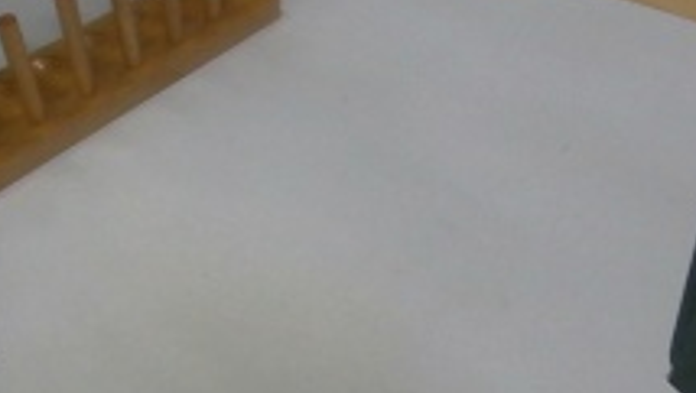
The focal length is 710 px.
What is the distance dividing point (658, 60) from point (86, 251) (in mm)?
313

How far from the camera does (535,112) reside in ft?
1.204

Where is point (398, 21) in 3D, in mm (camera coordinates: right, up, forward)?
(28, 105, 427)

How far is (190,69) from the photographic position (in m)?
0.384

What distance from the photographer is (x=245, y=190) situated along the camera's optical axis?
1.055 feet

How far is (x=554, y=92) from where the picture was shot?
37.9cm

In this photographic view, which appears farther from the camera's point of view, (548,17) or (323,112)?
(548,17)

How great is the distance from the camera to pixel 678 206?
32.3 centimetres

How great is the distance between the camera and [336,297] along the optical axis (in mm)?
281

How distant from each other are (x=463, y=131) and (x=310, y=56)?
0.329 ft

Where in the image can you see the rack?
(37, 47)

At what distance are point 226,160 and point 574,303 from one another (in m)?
0.164

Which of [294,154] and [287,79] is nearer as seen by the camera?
[294,154]

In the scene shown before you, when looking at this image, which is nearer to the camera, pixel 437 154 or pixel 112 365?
pixel 112 365

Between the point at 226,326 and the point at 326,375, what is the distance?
0.043 meters

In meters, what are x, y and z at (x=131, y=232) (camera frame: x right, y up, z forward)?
(-0.095, -0.016, 0.301)

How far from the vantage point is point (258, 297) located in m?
0.279

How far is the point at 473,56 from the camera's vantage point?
402mm
